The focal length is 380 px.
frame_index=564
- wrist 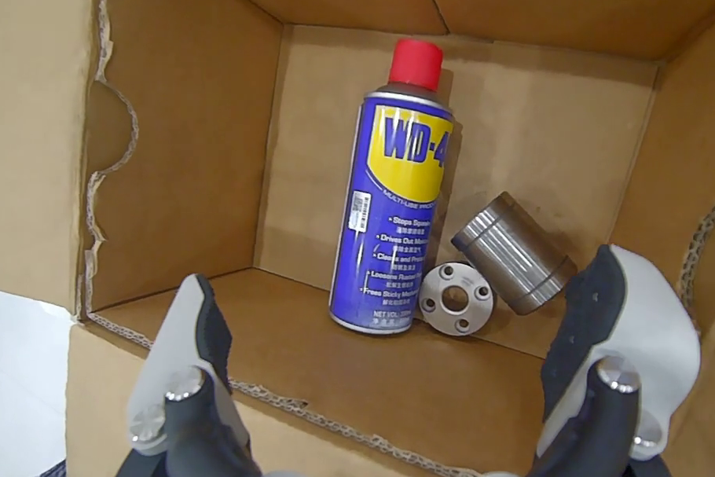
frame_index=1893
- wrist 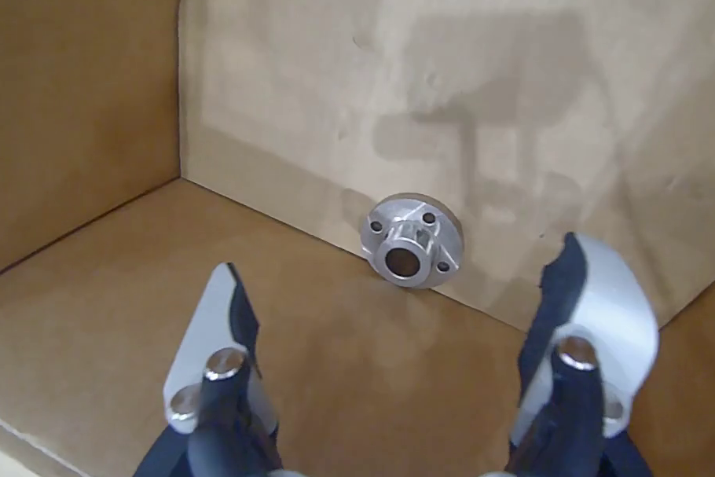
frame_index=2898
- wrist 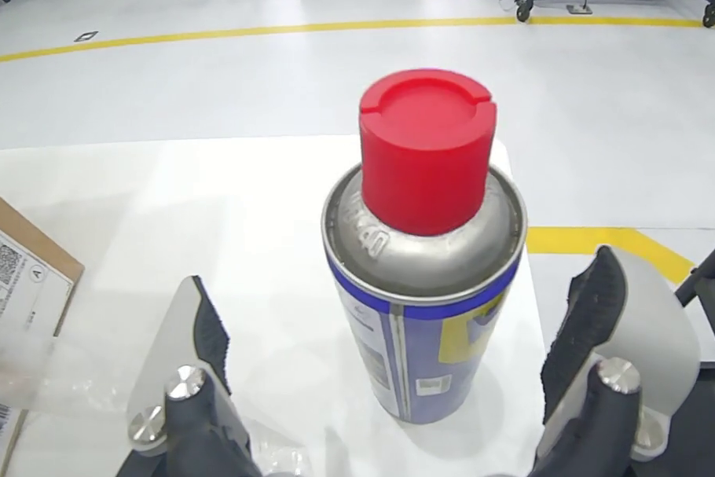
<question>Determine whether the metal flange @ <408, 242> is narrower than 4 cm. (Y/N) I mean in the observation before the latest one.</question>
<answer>N</answer>
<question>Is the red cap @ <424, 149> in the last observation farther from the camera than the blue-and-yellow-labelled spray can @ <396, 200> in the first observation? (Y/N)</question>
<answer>N</answer>
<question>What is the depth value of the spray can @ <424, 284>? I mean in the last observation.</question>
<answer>10.2 cm</answer>
